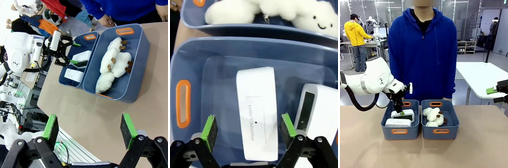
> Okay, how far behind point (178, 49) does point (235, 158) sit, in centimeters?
Roughly 5.1 cm
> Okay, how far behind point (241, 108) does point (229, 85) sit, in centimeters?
Roughly 7.8 cm
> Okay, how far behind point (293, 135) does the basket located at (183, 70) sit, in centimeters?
Roughly 7.4 cm
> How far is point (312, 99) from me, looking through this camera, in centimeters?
Roughly 15.7 cm
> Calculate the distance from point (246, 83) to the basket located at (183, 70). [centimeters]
Roughly 10.6 cm
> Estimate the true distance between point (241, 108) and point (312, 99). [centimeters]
Roughly 9.5 cm
